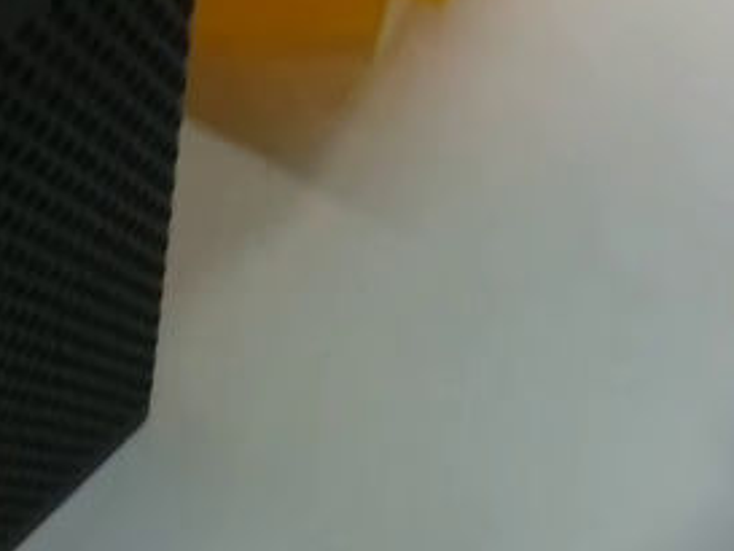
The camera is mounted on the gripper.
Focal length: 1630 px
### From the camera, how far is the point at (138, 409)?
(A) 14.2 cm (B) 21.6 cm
B

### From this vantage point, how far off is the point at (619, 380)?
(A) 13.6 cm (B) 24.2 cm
B

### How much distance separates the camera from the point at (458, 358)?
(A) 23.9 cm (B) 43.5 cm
A

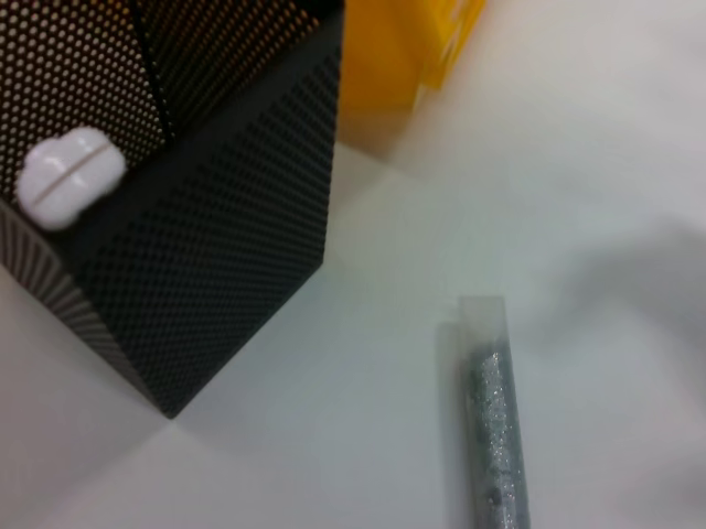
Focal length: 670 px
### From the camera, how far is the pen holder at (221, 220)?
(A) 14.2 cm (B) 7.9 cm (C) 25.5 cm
A

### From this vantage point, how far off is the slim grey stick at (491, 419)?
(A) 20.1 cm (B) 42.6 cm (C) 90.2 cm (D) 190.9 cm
A

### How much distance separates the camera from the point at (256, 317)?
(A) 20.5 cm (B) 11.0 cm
A

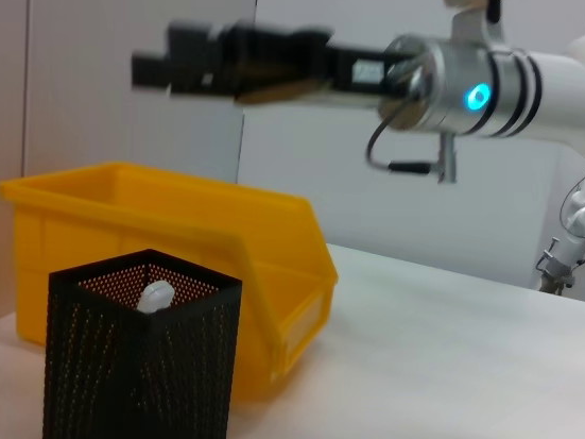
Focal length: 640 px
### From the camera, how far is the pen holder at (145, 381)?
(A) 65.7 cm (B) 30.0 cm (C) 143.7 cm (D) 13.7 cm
B

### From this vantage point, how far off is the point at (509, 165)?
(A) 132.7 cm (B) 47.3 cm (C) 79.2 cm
C

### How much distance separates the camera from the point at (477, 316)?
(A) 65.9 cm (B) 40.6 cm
A

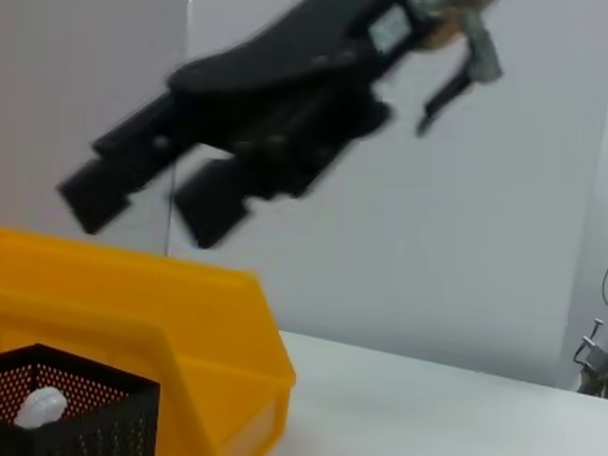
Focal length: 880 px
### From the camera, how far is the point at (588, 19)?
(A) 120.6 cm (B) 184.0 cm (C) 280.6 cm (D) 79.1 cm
D

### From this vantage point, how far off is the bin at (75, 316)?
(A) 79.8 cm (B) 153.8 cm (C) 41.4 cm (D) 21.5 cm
C

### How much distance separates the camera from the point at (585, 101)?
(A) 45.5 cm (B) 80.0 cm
B

